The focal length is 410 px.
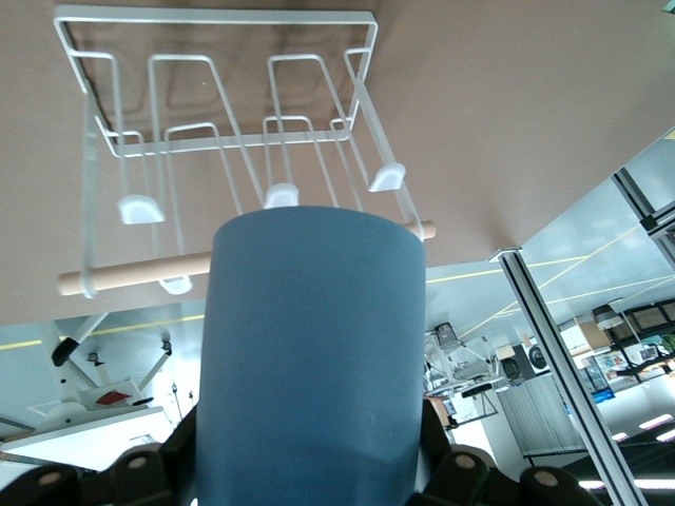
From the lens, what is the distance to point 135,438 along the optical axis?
180.8 centimetres

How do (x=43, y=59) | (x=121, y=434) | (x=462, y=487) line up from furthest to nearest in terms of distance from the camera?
(x=121, y=434) > (x=43, y=59) > (x=462, y=487)

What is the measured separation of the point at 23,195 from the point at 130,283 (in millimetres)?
242

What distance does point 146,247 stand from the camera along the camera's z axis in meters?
0.530

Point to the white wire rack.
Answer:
[211,15]

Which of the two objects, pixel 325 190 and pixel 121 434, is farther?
pixel 121 434

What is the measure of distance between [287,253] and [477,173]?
54.8cm

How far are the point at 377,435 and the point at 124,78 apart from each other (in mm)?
336

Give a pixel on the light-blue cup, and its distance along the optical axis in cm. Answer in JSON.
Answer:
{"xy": [313, 348], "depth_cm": 10.7}

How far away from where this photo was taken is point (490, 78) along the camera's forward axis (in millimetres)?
433

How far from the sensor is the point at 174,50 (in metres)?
0.311

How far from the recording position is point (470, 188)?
0.634m

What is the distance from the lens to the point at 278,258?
11.1 centimetres

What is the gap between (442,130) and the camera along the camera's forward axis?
19.20 inches

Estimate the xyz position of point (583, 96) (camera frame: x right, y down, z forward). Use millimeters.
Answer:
(303, -201, 505)

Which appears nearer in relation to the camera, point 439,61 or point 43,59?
point 43,59

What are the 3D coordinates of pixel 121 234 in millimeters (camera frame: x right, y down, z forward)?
(-266, -28, 493)

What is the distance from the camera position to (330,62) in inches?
14.19

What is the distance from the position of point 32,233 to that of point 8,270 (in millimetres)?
88
